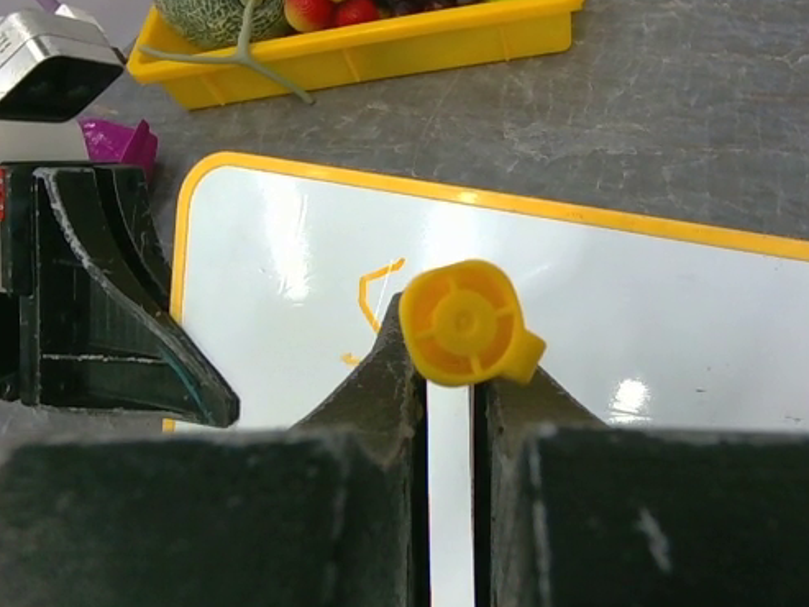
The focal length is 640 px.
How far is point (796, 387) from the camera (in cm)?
18.5
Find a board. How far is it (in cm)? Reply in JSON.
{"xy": [673, 324], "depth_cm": 19.7}
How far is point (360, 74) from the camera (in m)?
0.52
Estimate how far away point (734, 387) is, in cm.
19.1
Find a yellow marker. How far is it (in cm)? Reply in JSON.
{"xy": [466, 337], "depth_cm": 8.9}
